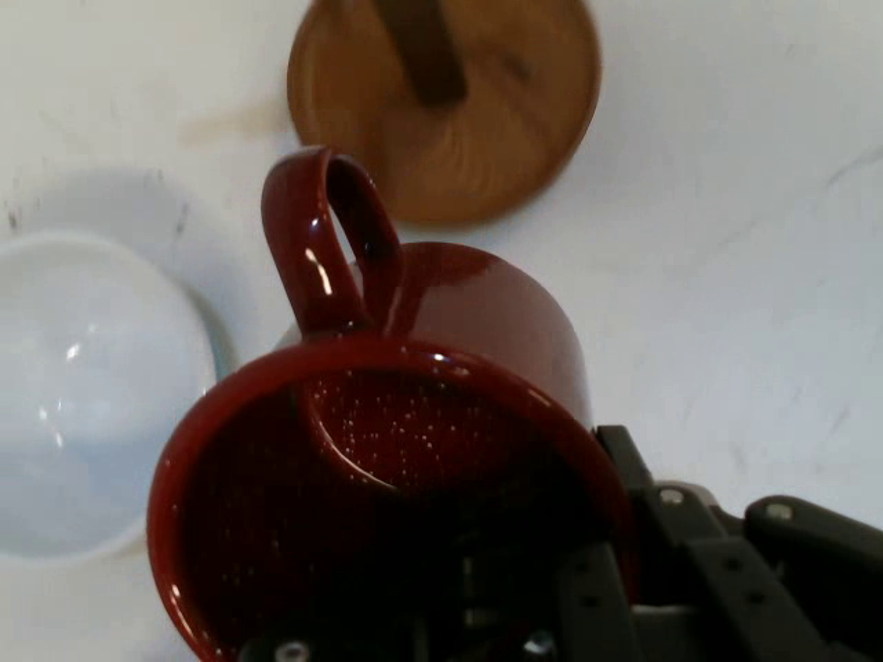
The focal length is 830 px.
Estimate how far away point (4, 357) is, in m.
0.416
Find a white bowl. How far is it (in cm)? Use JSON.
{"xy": [77, 392], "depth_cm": 42.1}
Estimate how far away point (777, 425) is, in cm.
36.2
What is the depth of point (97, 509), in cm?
40.8
